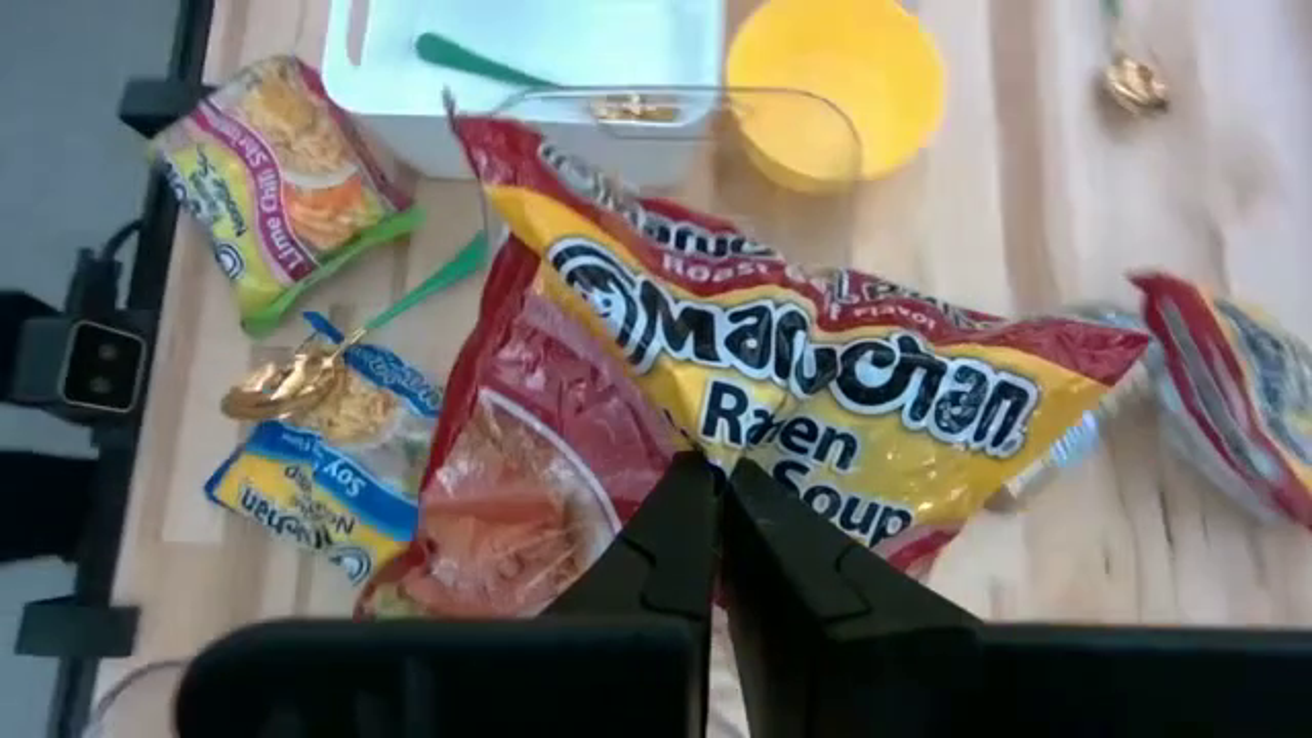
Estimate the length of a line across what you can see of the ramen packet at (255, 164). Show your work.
True size ≈ 12.4 cm
Opposite edges: (209, 99), (333, 273)
Size in the image = √((333 − 209)² + (273 − 99)²) = 214 px
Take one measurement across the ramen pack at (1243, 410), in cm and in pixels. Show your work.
True size ≈ 11.2 cm
Opposite edges: (1217, 297), (1270, 520)
Size in the image = √((1270 − 1217)² + (520 − 297)²) = 229 px
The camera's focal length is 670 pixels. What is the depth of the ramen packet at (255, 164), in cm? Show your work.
Distance = focal length × true size ÷ size in the image = 670 × 12.4 ÷ 214 = 38.8 cm
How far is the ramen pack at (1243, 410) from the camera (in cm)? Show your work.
Distance = focal length × true size ÷ size in the image = 670 × 11.2 ÷ 229 = 32.8 cm
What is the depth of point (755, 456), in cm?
10.8
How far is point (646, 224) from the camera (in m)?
0.118
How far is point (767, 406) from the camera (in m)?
0.106
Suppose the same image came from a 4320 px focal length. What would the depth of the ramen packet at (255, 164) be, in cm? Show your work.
Distance = focal length × true size ÷ size in the image = 4320 × 12.4 ÷ 214 = 250.3 cm
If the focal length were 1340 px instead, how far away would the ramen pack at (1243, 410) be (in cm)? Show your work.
Distance = focal length × true size ÷ size in the image = 1340 × 11.2 ÷ 229 = 65.5 cm
